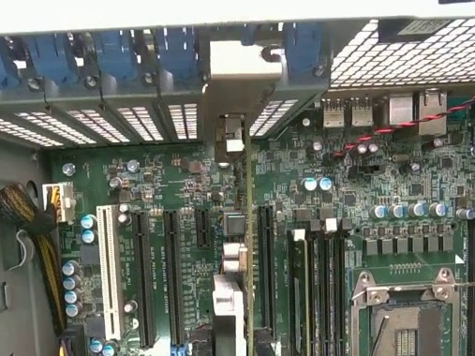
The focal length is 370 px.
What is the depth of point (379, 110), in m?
0.226
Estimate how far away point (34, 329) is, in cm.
21.7
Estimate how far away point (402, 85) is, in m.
0.205
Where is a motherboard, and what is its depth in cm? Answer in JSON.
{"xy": [363, 257], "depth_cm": 24.9}
